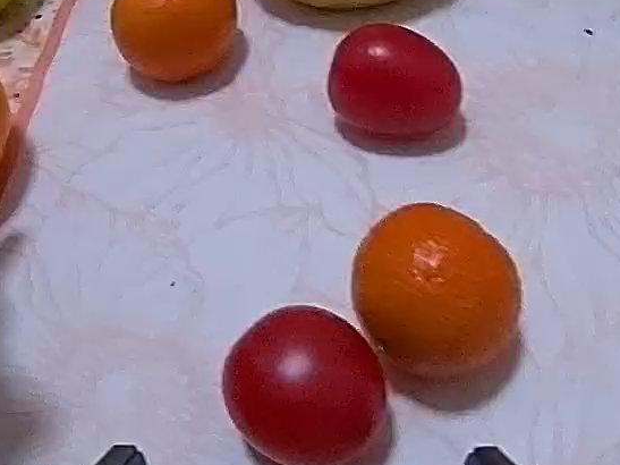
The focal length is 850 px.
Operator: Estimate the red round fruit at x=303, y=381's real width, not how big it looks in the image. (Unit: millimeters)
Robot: It measures about 30 millimeters.
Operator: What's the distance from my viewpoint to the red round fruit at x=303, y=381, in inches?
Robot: Estimated at 6.2 inches.
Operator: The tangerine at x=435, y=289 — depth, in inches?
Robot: Depth: 6.3 inches.
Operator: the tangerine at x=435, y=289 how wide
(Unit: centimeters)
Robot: It's about 3.1 centimeters across.
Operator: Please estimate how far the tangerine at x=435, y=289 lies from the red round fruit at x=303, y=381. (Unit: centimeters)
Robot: That's roughly 3.1 centimeters.
